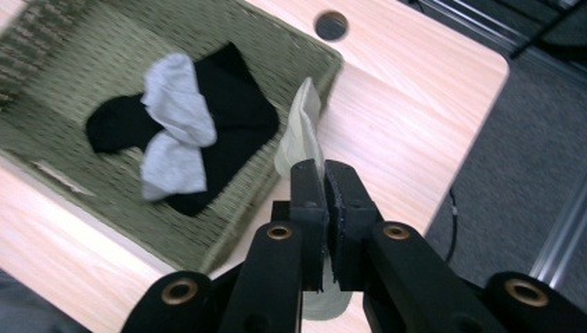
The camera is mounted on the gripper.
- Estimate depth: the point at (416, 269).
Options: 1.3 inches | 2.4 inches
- 2.4 inches
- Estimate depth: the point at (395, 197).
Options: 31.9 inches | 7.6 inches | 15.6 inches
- 15.6 inches
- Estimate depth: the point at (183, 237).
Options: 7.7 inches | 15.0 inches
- 15.0 inches
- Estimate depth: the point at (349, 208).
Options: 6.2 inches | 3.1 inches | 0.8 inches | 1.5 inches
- 3.1 inches
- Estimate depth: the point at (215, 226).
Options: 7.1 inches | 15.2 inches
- 15.2 inches
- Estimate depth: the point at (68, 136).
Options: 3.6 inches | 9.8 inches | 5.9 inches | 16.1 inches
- 16.1 inches
